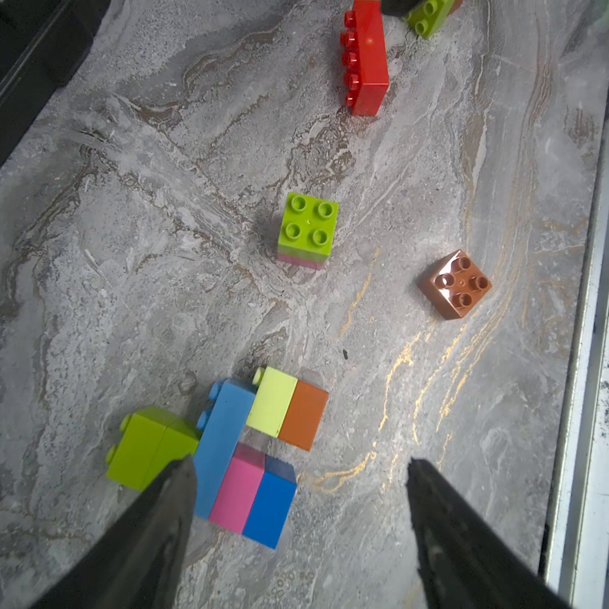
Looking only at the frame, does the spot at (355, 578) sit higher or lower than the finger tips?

Lower

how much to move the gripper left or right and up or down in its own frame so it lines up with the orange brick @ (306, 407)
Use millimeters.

right 3, down 53

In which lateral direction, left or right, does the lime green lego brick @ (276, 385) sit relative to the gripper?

left

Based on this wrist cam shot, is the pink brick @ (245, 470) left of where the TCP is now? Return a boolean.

True

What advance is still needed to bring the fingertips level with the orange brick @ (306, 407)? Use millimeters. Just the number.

79

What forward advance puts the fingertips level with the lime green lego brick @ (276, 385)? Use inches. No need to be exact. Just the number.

3

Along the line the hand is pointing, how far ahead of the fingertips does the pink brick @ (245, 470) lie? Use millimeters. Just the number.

58

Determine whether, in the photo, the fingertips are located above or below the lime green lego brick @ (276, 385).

Below

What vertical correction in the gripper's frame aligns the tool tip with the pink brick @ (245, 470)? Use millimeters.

down 75

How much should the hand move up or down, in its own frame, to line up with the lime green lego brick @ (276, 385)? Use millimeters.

down 43

